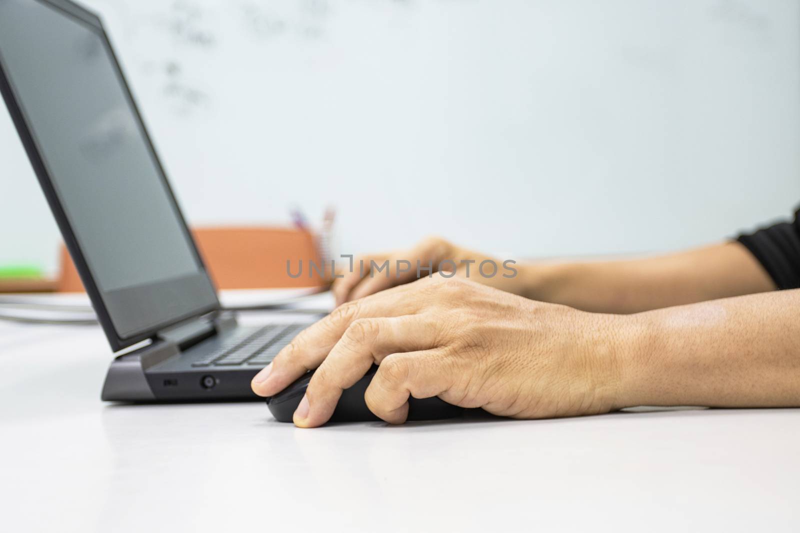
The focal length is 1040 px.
In camera coordinates, the black computer mouse at (358, 403) has a depth of forty-eight centimetres.
The spot at pixel (304, 375) sits forty-nine centimetres from the camera.
The camera is separated from the spot at pixel (347, 416) by forty-nine centimetres.
By my estimate, the spot at pixel (267, 383) is forty-nine centimetres from the camera.
The spot at pixel (629, 398) lies at roughly forty-eight centimetres from the camera.
Measured point to point, the spot at pixel (629, 398) and the black computer mouse at (358, 403) are thirteen centimetres apart.
The real-world distance between the spot at pixel (304, 375) and the spot at pixel (267, 383) is approximately two centimetres.
